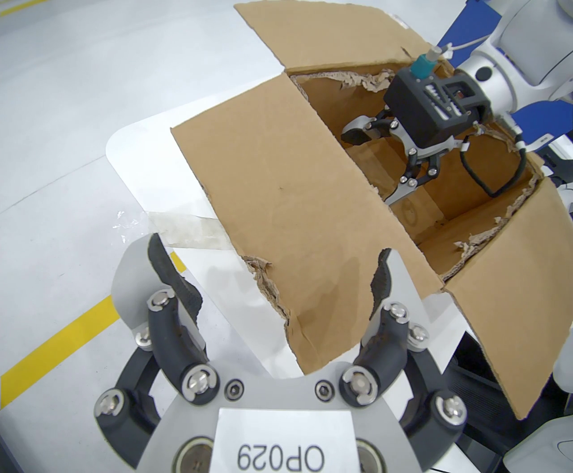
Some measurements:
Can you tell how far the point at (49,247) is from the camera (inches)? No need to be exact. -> 32 in.
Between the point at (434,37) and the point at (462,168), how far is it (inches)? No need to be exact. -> 127 in.
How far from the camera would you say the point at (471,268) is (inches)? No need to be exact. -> 7 in.
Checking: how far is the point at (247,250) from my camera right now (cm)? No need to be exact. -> 16 cm.
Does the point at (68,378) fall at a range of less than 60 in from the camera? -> Yes.
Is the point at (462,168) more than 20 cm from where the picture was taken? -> Yes.
